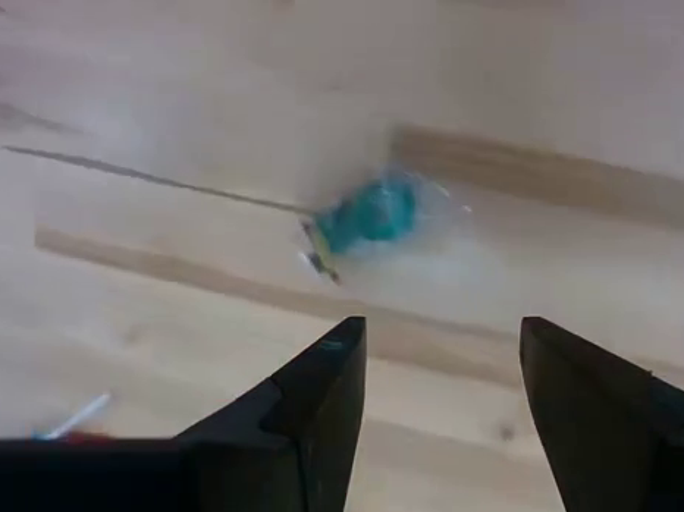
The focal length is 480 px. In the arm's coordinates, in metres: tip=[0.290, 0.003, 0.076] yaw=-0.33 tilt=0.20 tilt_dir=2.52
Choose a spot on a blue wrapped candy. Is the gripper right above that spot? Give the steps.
Blue wrapped candy: pixel (369, 217)
Spot straight below the gripper: (478, 245)
Gap right in the picture ≈ -0.043 m
Gap up in the picture ≈ 0.009 m
Picture right, in the arm's axes = (cos(yaw), sin(yaw)) = (cos(-0.33), sin(-0.33)) = (0.946, -0.324)
Picture up, in the arm's axes = (-sin(yaw), cos(yaw)) = (0.324, 0.946)
Move = gap right × picture right + gap up × picture up = -0.043 × (0.946, -0.324) + 0.009 × (0.324, 0.946) = (-0.038, 0.022) m
Goal = tip + move = (0.290, 0.003) + (-0.038, 0.022) = (0.252, 0.025) m
Distance to move = √((-0.038)² + 0.022²) = 0.044 m
Lined up (within 0.02 m)? 0.044 ≥ 0.02, so no
